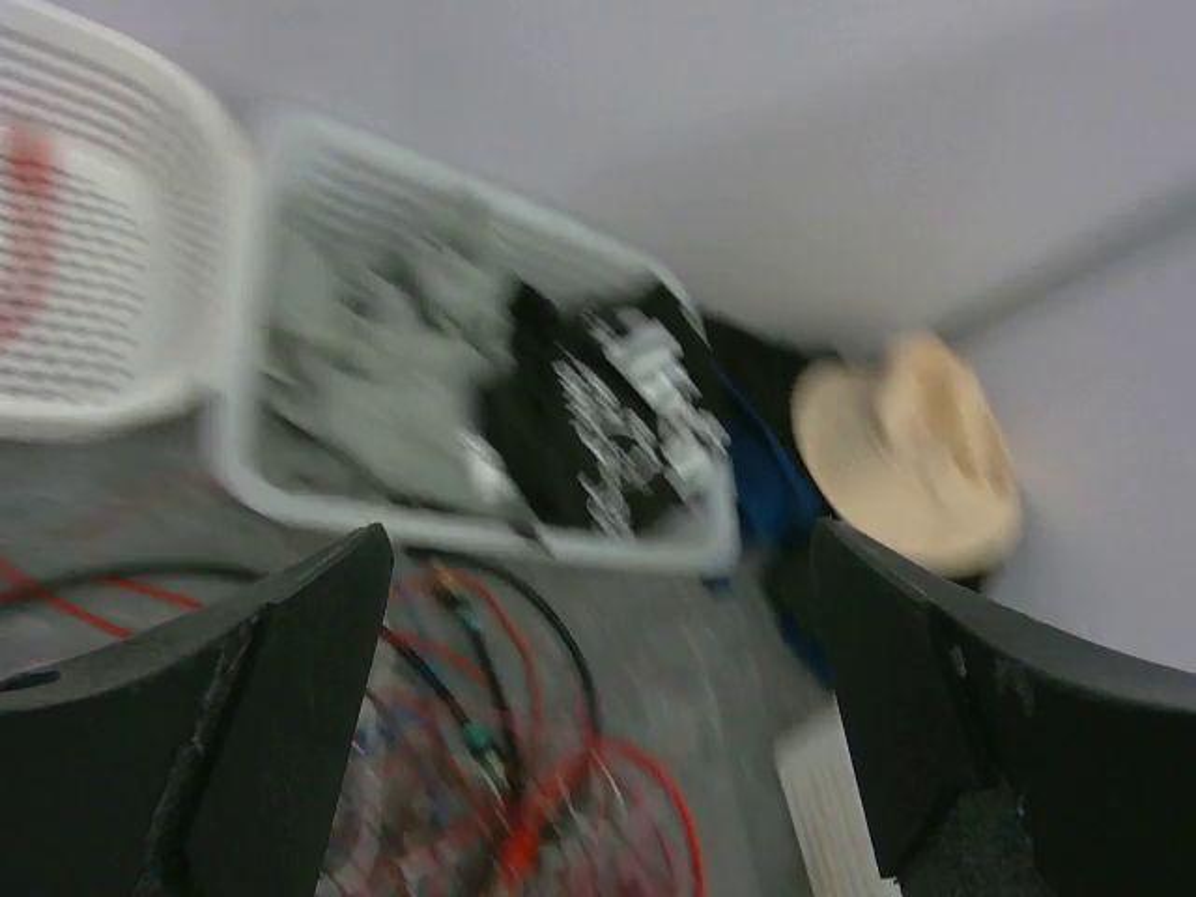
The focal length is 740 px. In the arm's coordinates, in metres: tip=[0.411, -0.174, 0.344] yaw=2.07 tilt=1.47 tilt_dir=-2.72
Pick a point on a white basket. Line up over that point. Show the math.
White basket: at (109, 350)
Where the gripper would land: (220, 763)
Error right in the picture ~ -0.118 m
Error up in the picture ~ 0.207 m
Picture right, in the arm's axes = (cos(yaw), sin(yaw)) = (cos(2.07), sin(2.07)) = (-0.479, 0.878)
Picture up, in the arm's axes = (-sin(yaw), cos(yaw)) = (-0.878, -0.479)
Move = error right * picture right + error up * picture up = -0.118 * (-0.479, 0.878) + 0.207 * (-0.878, -0.479) = (-0.125, -0.203) m
Target = tip + move = (0.411, -0.174) + (-0.125, -0.203) = (0.286, -0.377) m
Length of the move = sqrt((-0.125)**2 + (-0.203)**2) = 0.238 m
Lined up to begin with (within 0.02 m)? 0.238 >= 0.02, so no
